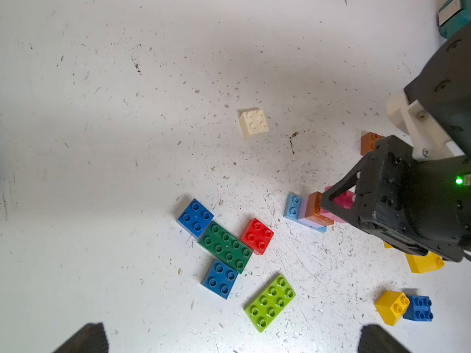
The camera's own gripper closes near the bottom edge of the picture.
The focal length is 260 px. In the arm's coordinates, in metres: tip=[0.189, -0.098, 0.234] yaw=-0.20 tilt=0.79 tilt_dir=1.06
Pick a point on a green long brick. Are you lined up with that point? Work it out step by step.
Green long brick: at (219, 242)
Spot straight below the gripper: (174, 291)
Offset right in the picture ≈ 0.050 m
Offset up in the picture ≈ 0.052 m
Picture right, in the arm's axes = (cos(yaw), sin(yaw)) = (cos(-0.20), sin(-0.20)) = (0.980, -0.199)
Picture up, in the arm's axes = (-sin(yaw), cos(yaw)) = (0.199, 0.980)
Move = offset right × picture right + offset up × picture up = 0.050 × (0.980, -0.199) + 0.052 × (0.199, 0.980) = (0.059, 0.041) m
New position = tip + move = (0.189, -0.098) + (0.059, 0.041) = (0.248, -0.057) m
Length of the move = √(0.059² + 0.041²) = 0.072 m
Lined up (within 0.02 m)? 0.072 ≥ 0.02, so no
